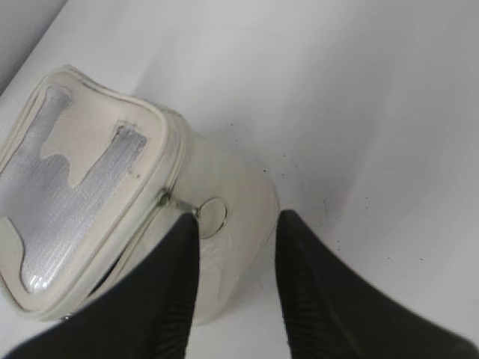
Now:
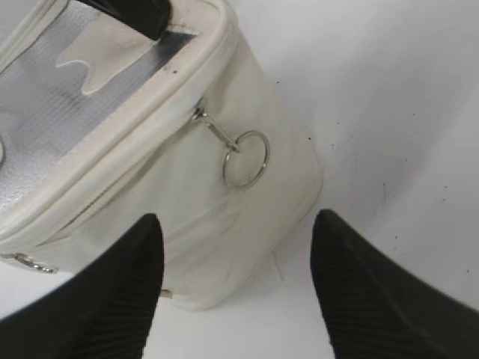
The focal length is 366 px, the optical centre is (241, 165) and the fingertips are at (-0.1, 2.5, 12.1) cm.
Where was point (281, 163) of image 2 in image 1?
[242, 206]
